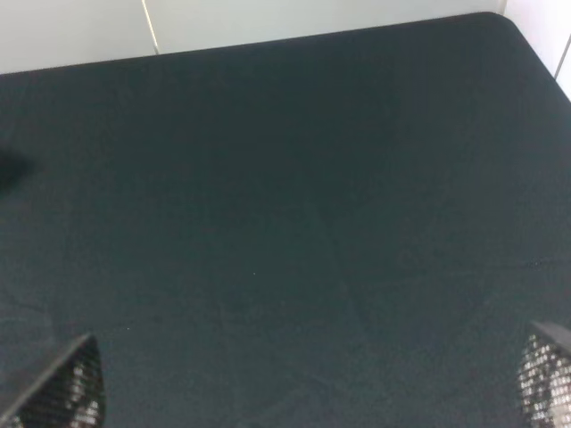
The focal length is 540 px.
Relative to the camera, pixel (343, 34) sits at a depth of 0.675 m.
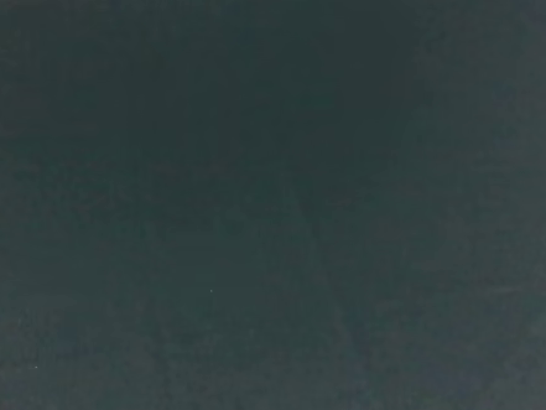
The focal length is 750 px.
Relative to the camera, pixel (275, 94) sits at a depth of 0.557 m.
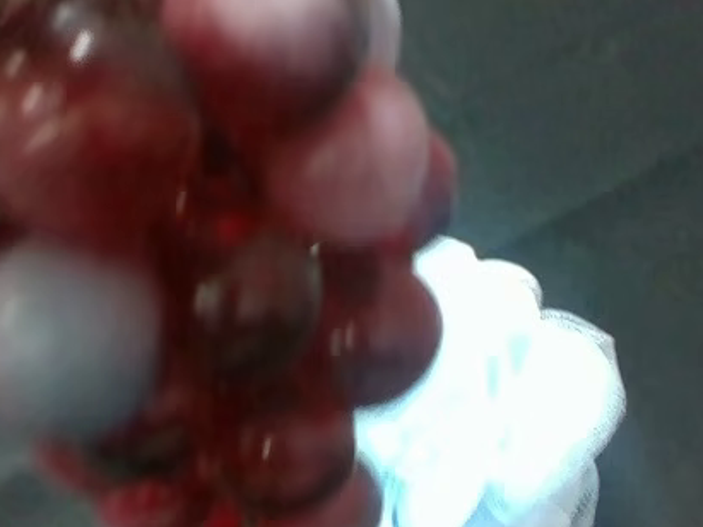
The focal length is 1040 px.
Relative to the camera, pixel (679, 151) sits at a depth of 0.477 m.
